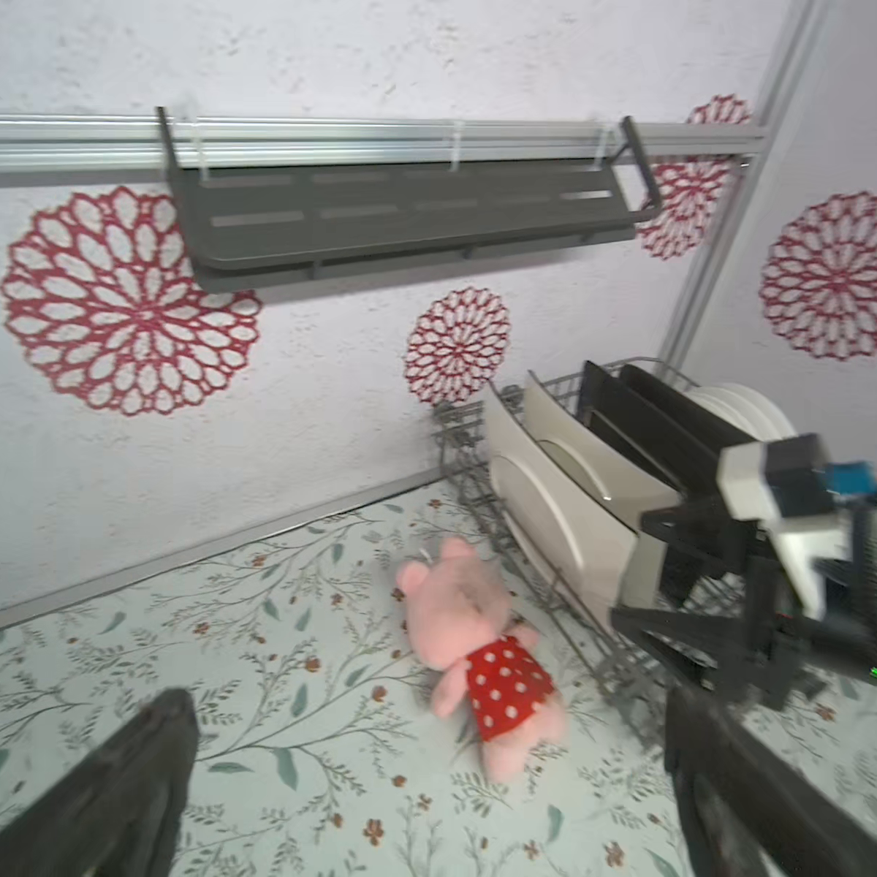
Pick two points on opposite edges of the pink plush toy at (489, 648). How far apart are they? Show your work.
Actual span ~ 10.9 cm
Edges: (435, 688), (524, 624)
Span in pixels = sqrt((524 - 435)**2 + (688 - 624)**2) = 110 px
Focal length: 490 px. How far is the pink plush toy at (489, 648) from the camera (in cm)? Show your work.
Depth = focal length * actual span / span in pixels = 490 * 10.9 / 110 = 48.6 cm
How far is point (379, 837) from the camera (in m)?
0.40
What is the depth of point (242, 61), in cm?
39.1
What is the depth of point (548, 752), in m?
0.46
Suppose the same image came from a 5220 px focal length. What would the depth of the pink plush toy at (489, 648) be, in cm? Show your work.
Depth = focal length * actual span / span in pixels = 5220 * 10.9 / 110 = 517.3 cm
